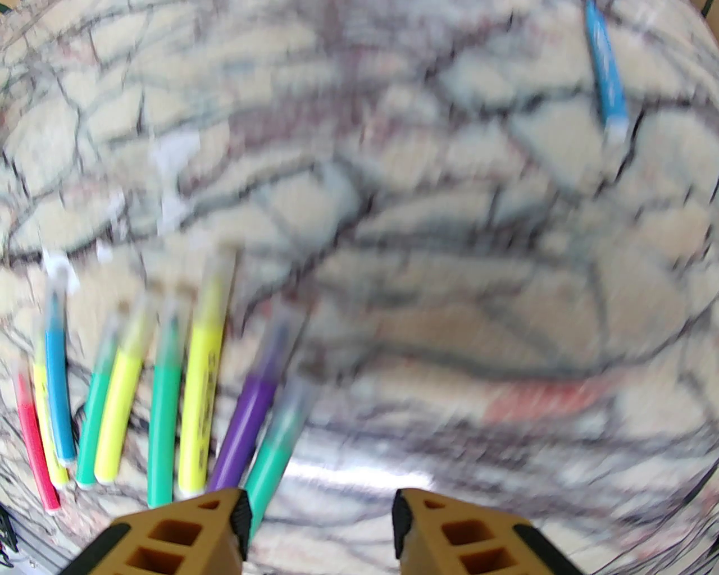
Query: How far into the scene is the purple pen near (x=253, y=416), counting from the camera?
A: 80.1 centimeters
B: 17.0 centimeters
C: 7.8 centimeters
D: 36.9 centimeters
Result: B
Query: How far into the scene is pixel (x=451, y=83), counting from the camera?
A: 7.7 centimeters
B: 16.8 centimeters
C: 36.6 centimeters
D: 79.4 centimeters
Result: B
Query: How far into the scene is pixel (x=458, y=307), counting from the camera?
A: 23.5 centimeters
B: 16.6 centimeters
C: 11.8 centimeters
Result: B
